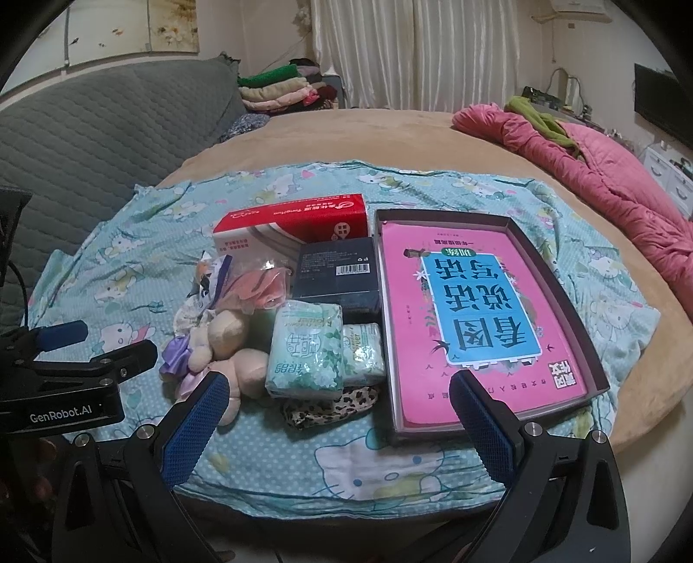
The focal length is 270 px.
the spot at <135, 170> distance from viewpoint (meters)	0.630
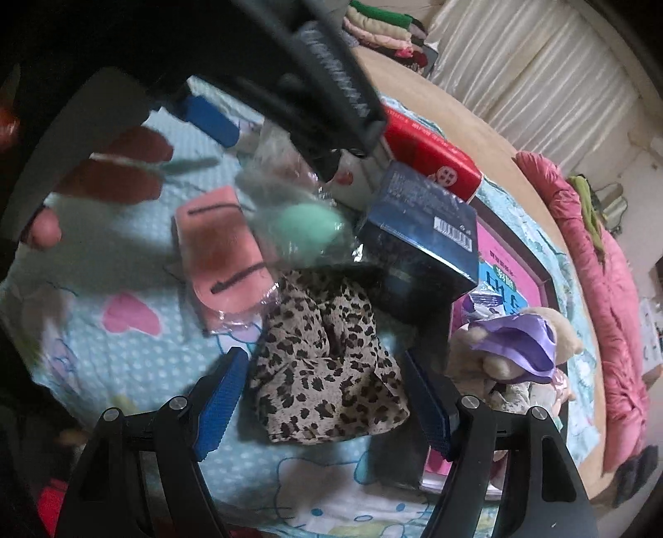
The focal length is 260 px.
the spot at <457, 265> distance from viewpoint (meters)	0.124
